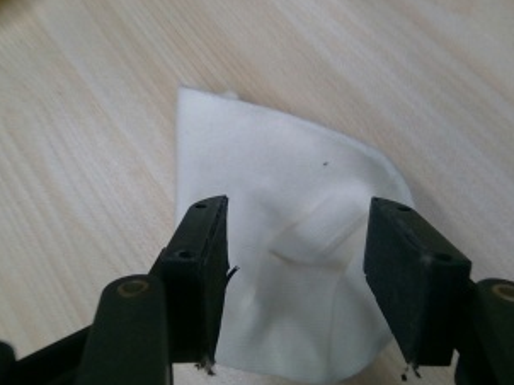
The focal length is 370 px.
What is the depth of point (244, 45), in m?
0.15
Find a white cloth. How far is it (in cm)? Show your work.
Position in the image: (298, 176)
Opposite edges: (261, 371), (299, 120)
Span in the image = √((299 - 261)² + (371 - 120)²) = 254 px
Physical span ≈ 7.9 cm
Distance = focal length × physical span / span in the image = 370 × 7.9 / 254 = 11.5 cm
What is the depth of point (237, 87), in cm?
14.6
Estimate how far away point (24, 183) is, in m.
0.15
